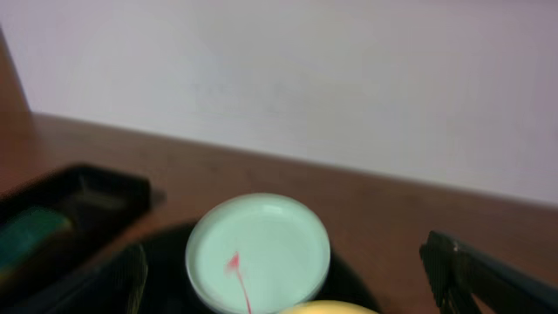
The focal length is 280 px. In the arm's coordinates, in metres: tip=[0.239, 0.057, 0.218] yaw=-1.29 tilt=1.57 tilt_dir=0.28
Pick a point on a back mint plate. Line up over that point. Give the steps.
Back mint plate: at (258, 253)
Going straight down, the gripper lands: below the picture
Gap right in the picture: about -0.016 m
Gap up in the picture: about 0.219 m
Picture right, in the arm's axes = (cos(yaw), sin(yaw)) = (cos(-1.29), sin(-1.29)) = (0.277, -0.961)
Picture up, in the arm's axes = (-sin(yaw), cos(yaw)) = (0.961, 0.277)
Move = gap right * picture right + gap up * picture up = -0.016 * (0.277, -0.961) + 0.219 * (0.961, 0.277) = (0.206, 0.076) m
Goal = tip + move = (0.239, 0.057) + (0.206, 0.076) = (0.445, 0.133) m
Distance to move = sqrt(0.206^2 + 0.076^2) = 0.220 m
Lined up to begin with (within 0.02 m)? 0.220 >= 0.02, so no
